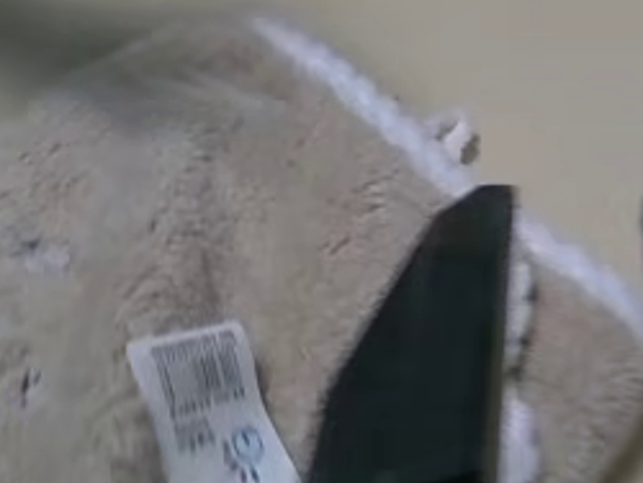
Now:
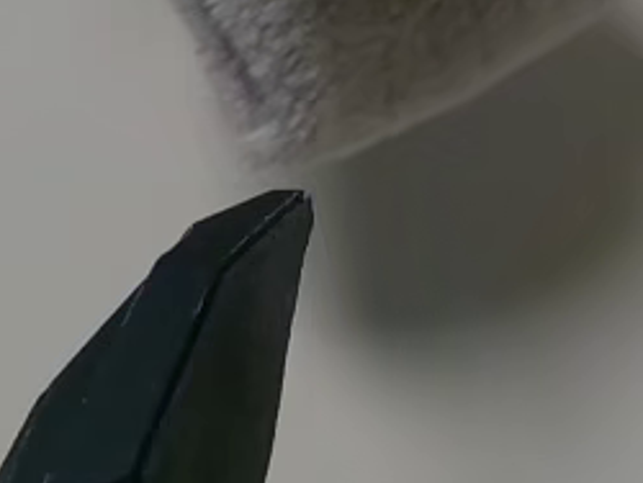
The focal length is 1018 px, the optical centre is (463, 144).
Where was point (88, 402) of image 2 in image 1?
on the gripper
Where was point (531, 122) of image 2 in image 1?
hidden
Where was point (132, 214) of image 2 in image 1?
out of view
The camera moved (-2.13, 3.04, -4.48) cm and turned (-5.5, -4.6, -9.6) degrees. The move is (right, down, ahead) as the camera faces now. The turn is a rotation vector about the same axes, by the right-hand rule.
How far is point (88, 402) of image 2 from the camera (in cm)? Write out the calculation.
Match in image 1: it moves with the camera, so can't triangulate
Depth ≈ 8.2 cm
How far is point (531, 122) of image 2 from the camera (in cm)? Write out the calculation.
Match in image 1: hidden, so can't triangulate
Depth ≈ 28.5 cm
